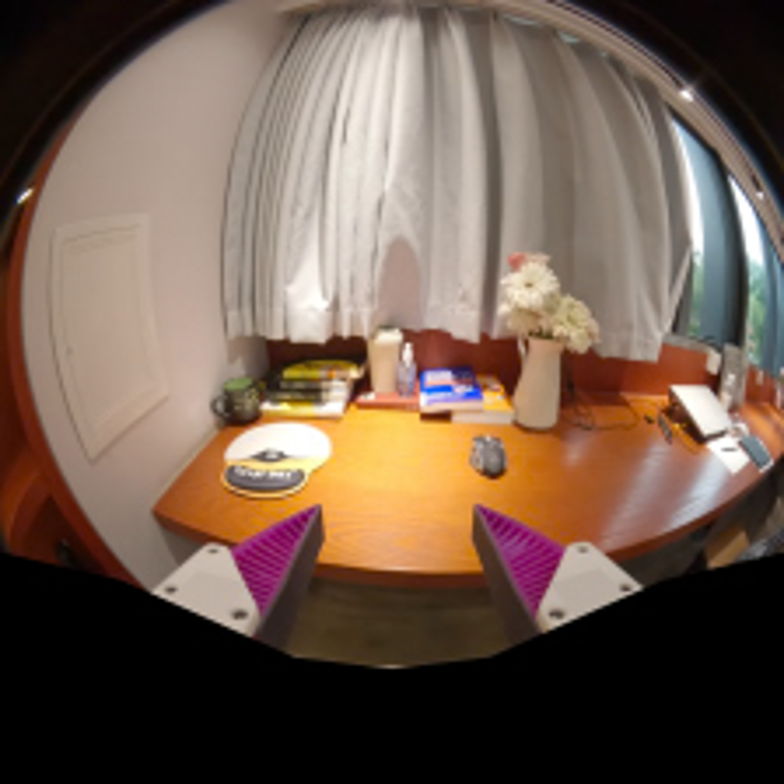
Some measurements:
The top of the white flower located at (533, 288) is 37 cm above the work surface.
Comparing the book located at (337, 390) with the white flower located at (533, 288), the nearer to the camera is the white flower.
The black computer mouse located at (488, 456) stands 4 cm high.
